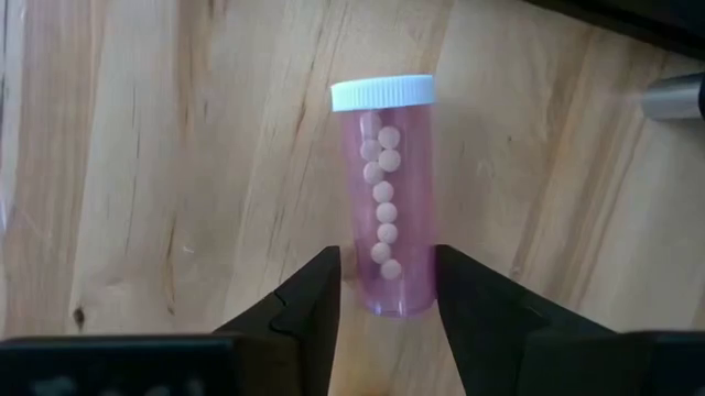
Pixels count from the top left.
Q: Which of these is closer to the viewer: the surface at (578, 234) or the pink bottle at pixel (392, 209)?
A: pink bottle at pixel (392, 209)
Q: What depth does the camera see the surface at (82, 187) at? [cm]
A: 10.0
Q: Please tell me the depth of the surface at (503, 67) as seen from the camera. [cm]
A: 11.0
